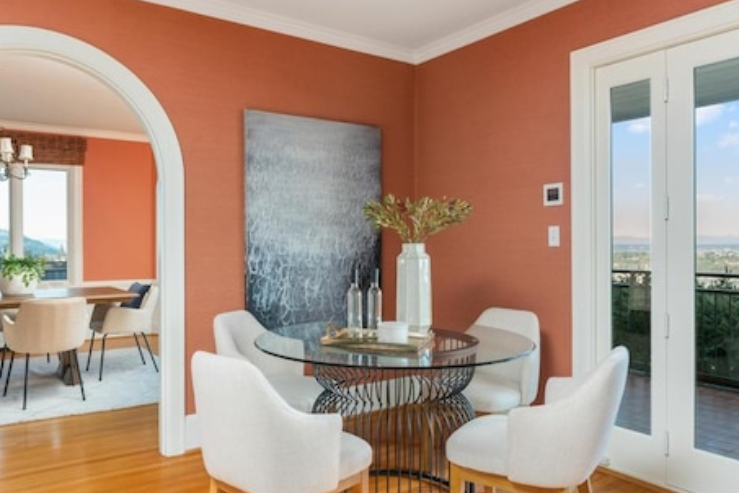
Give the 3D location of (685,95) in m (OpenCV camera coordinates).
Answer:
(1.51, -0.72, 2.82)

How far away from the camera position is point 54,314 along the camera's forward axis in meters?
4.40

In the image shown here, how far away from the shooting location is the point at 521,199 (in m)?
3.61

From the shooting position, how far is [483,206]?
3.87m

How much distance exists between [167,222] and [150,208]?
474 centimetres

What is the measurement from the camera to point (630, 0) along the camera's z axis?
9.98 feet

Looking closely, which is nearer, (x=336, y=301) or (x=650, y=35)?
(x=650, y=35)

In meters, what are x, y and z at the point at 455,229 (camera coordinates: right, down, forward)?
(0.60, -0.12, 4.08)

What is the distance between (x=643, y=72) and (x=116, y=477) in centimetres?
343

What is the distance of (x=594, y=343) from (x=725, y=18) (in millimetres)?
1684

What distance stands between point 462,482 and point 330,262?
209cm

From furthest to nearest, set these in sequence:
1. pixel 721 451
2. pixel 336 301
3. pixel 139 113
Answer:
pixel 336 301, pixel 139 113, pixel 721 451

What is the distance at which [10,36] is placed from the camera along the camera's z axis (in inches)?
114

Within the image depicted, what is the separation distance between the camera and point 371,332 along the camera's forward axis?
8.95 ft

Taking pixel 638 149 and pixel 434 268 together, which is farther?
pixel 434 268

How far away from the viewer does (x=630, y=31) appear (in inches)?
119

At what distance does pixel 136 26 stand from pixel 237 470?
257 cm

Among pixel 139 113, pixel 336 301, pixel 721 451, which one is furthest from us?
pixel 336 301

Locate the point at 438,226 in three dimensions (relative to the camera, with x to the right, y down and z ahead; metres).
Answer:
(0.32, -0.09, 2.73)

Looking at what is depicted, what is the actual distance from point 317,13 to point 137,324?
3389mm

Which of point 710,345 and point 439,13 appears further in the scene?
point 439,13

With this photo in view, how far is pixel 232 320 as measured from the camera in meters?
3.23

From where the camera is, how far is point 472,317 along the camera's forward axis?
3.97 m
